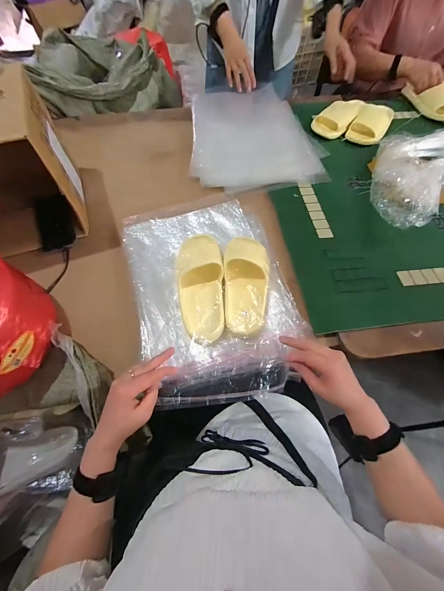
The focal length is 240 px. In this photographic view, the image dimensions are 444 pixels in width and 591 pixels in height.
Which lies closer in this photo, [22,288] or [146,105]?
[22,288]

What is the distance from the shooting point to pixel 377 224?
60.9 cm

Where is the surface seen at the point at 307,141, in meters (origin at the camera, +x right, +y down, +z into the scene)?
(0.270, -0.487, 0.750)

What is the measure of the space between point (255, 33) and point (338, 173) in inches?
25.41

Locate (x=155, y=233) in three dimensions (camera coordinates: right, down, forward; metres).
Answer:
(-0.167, -0.155, 0.596)

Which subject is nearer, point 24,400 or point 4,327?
point 4,327

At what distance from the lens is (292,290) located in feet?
1.79

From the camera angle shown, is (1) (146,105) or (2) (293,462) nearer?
(2) (293,462)

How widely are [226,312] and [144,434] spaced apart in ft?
1.01

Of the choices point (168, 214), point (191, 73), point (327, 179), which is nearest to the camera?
point (168, 214)

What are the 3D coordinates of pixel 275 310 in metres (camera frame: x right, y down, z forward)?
(0.115, 0.032, 0.507)

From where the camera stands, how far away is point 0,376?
0.40m

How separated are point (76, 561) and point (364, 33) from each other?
5.535 ft

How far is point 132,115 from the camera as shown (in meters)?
0.91

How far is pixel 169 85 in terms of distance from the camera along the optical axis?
116.6 centimetres

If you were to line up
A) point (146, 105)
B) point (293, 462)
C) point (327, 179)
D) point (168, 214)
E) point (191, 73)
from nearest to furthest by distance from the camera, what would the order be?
point (293, 462) → point (168, 214) → point (327, 179) → point (146, 105) → point (191, 73)

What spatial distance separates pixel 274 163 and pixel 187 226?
0.36 m

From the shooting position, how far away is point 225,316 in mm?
491

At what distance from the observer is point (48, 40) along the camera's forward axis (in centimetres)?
95.6

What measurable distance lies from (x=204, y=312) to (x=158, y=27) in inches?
106.94

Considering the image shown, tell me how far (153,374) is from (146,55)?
4.273ft

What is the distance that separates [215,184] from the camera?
72.9cm

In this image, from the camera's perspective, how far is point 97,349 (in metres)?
0.48
